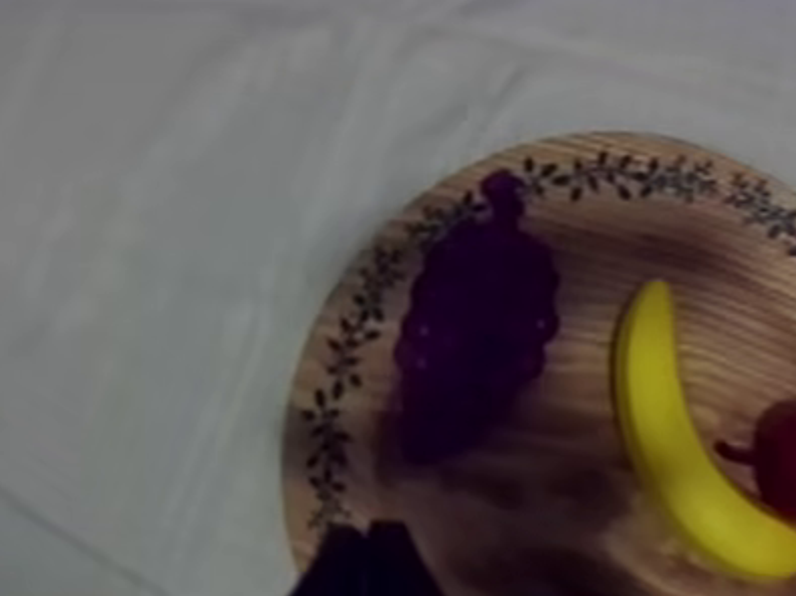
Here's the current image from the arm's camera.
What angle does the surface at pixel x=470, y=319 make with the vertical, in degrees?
80
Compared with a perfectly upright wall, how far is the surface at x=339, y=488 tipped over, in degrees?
82
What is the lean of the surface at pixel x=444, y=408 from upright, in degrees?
41
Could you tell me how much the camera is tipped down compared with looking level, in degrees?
71
